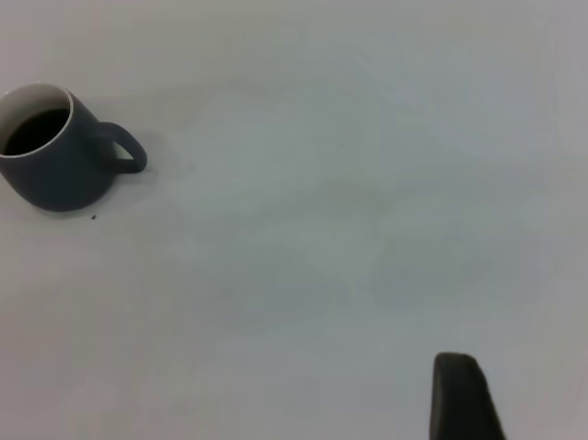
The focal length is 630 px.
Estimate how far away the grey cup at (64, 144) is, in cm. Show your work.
Real span ~ 9.4 cm
Edge pixels: (27, 200), (88, 110)
Span in pixels = sqrt((88 - 27)**2 + (200 - 110)**2) = 109 px
Depth = focal length * real span / span in pixels = 630 * 9.4 / 109 = 54.3 cm
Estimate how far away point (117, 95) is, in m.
0.64
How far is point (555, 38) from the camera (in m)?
0.62
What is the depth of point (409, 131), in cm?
58.5
